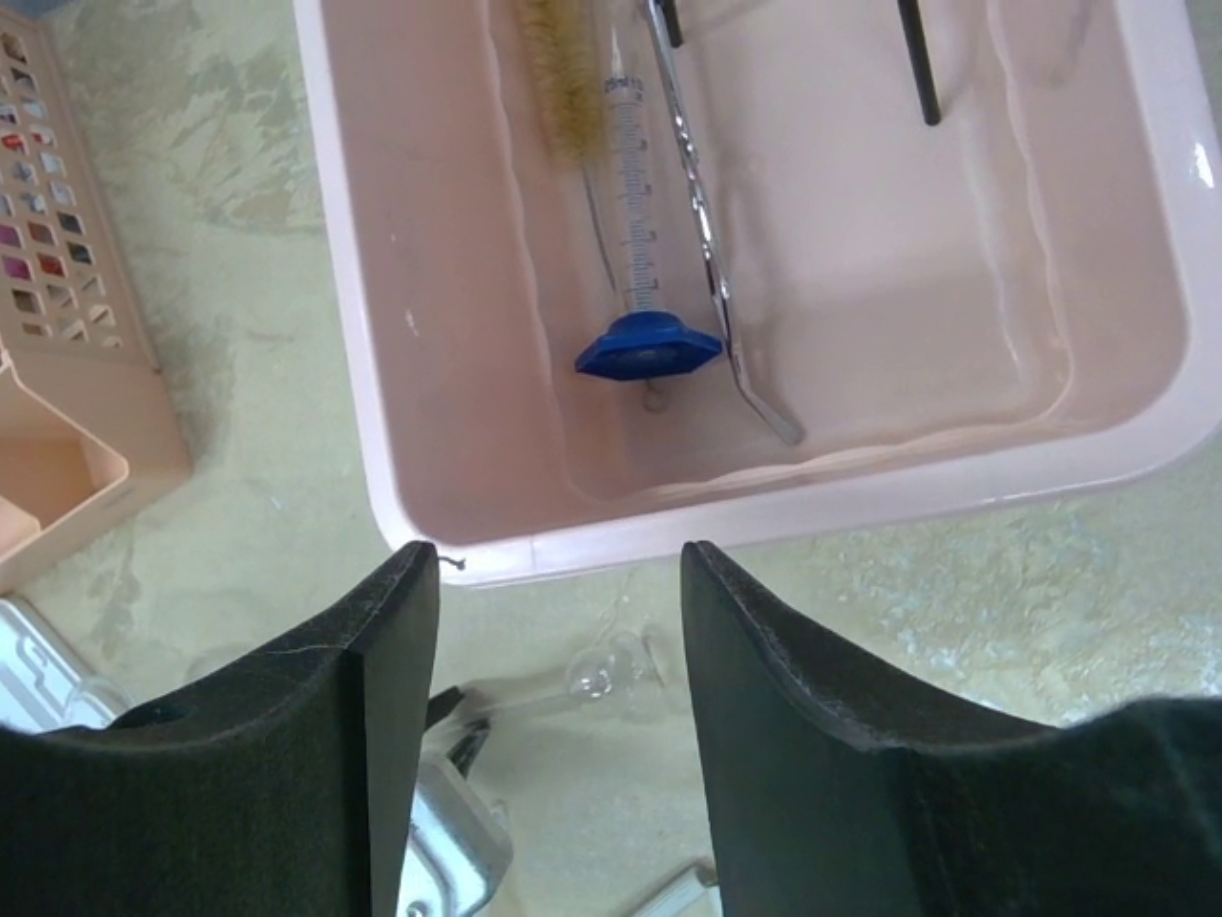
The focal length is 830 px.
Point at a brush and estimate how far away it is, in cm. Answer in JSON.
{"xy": [562, 86], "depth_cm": 36.2}
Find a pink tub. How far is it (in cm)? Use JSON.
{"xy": [1194, 247], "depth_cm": 16.0}
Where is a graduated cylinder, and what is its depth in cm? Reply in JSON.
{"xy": [636, 232], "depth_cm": 32.8}
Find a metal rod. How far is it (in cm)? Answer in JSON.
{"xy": [707, 232], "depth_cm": 33.9}
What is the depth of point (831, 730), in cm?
6.7
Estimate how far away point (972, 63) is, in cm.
29.6
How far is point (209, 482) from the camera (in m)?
0.471
